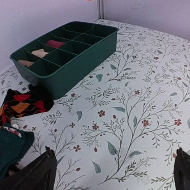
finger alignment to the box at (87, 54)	Left by 72 millimeters, then up by 18 millimeters
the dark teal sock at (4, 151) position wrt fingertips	Left by 218 millimeters, then down by 109 millimeters, then forward by 65 millimeters
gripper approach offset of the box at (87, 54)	291 millimeters
